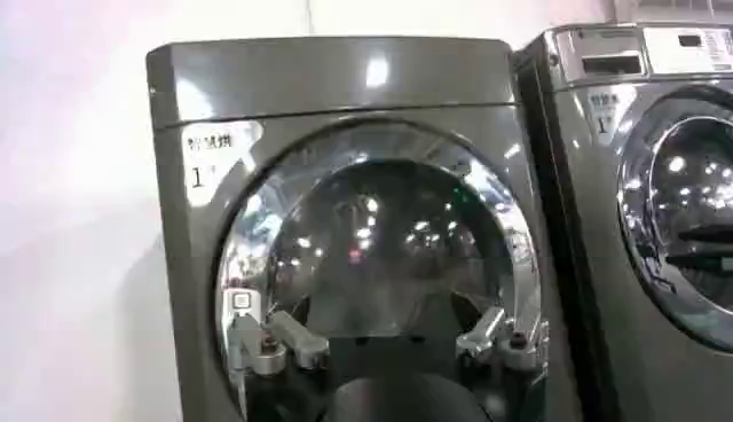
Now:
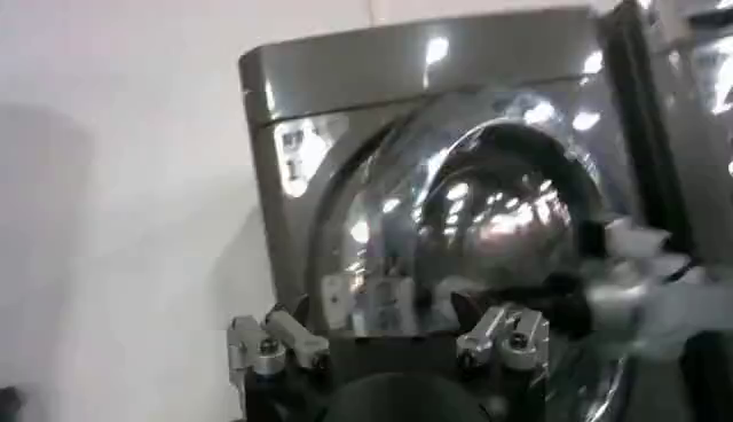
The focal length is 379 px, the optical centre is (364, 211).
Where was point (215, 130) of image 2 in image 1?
[135, 132]
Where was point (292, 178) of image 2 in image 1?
[197, 185]
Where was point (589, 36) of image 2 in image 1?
[504, 67]
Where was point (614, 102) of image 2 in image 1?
[523, 132]
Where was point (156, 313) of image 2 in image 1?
[46, 333]
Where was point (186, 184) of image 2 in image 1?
[95, 188]
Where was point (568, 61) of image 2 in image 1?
[488, 89]
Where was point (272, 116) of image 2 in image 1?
[179, 118]
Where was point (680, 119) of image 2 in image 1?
[580, 151]
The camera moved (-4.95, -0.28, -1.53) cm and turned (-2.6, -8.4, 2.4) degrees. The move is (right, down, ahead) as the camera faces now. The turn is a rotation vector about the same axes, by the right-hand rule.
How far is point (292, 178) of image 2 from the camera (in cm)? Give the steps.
Match in image 1: (197, 185)
Lens distortion: small
Corrected for the turn = (197, 185) rotated by (2.6, 8.4, -2.4) degrees = (258, 175)
Parallax in x = 258 - 292 = -34 px
Pixels from centre = 258 - 364 = -106 px
Depth = (focal length × move right - pixels from centre × move ahead) / parallax = (379 × (-4.95) - (-106) × (-1.53)) / (-34) = (-1876.05 - 162.18) / (-34) = -2038.23 / (-34) = 59.9 cm
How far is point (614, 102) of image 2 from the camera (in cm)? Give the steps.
Match in image 1: (523, 132)
Lens distortion: small
Corrected for the turn = (523, 132) rotated by (2.6, 8.4, -2.4) degrees = (591, 99)
Parallax in x = 591 - 614 = -23 px
Pixels from centre = 591 - 364 = 227 px
Depth = (focal length × move right - pixels from centre × move ahead) / parallax = (379 × (-4.95) - 227 × (-1.53)) / (-23) = (-1876.05 - (-347.31)) / (-23) = -1528.74 / (-23) = 66.5 cm
